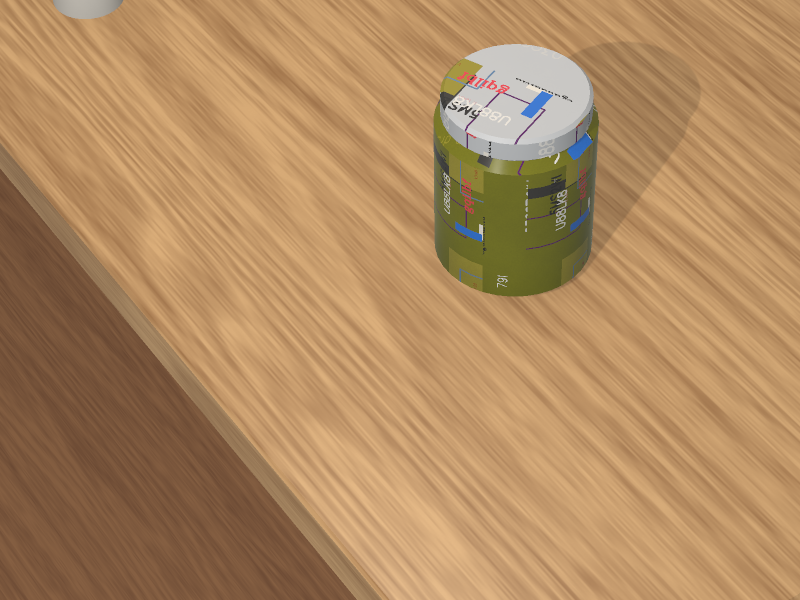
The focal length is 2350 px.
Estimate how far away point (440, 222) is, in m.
1.268
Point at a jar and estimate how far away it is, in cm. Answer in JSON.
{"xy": [514, 170], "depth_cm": 120.7}
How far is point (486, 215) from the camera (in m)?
1.231
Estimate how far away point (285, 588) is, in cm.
204.9
